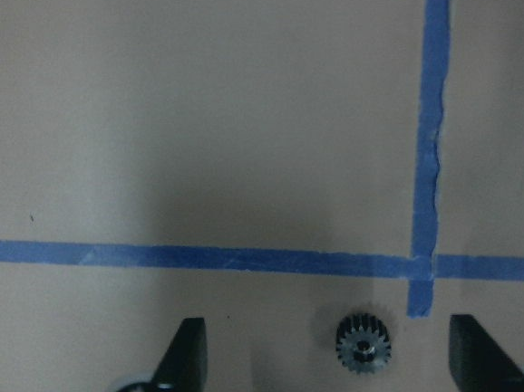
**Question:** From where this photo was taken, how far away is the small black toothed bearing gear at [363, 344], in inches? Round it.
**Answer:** It's 7 inches away.

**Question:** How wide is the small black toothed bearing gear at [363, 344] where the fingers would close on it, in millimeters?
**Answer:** I'd say 21 millimeters.

